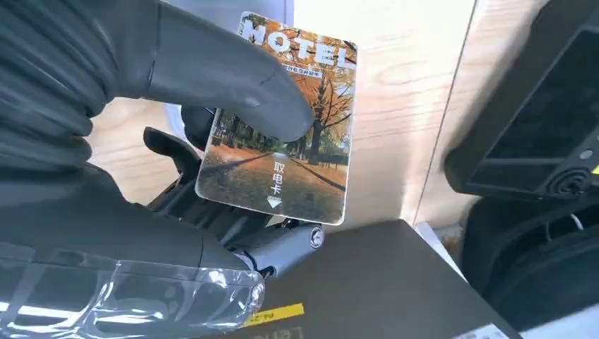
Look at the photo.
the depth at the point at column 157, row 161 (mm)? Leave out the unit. 256
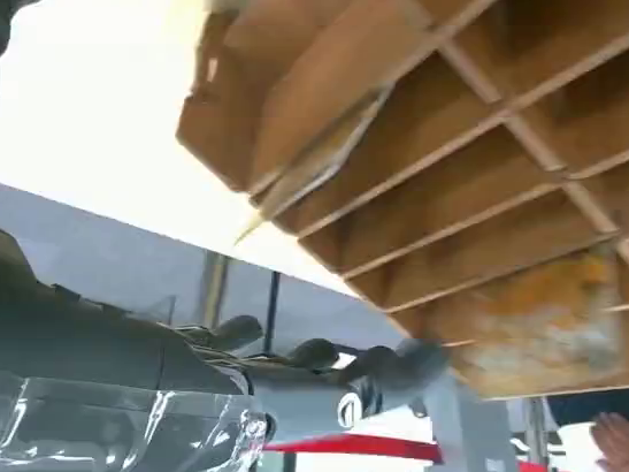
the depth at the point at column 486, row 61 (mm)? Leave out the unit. 117
